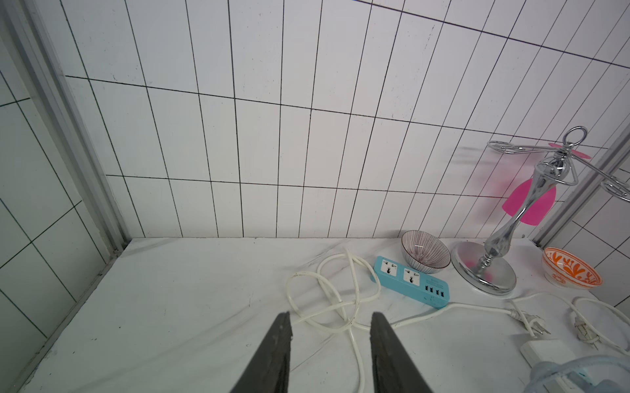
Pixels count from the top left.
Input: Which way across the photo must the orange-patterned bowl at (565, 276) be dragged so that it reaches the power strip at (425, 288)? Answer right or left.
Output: left
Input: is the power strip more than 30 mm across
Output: Yes.
